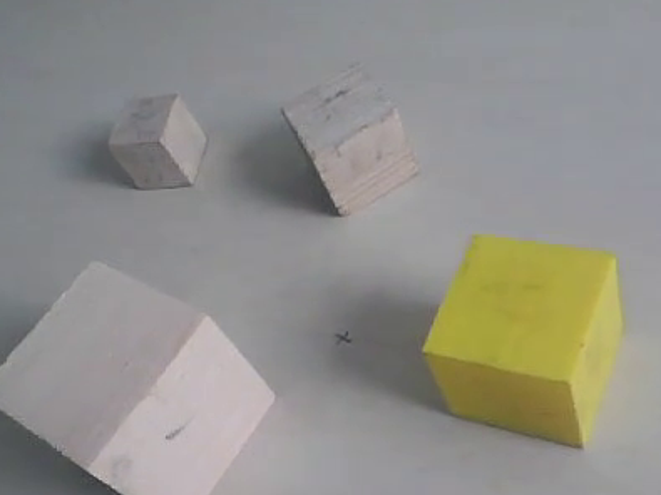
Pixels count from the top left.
If the large pale wood cube located at (x=133, y=390) were turned to face the yellow cube located at (x=531, y=335), would it be facing to the right or left in the photo?
right
If you crop this photo a little at a time from the top edge, which of the yellow cube located at (x=531, y=335) or the small wood cube located at (x=348, y=139) gets cut off first?
the small wood cube
If you slide a sheet of paper up over the printed photo from its bottom edge, which of the small wood cube located at (x=348, y=139) or the large pale wood cube located at (x=133, y=390) gets hidden first?
the large pale wood cube
If I tell a helper to swap the yellow cube located at (x=531, y=335) with the small wood cube located at (x=348, y=139), in which direction would they carry the yellow cube located at (x=531, y=335) across the image, right or left?
left
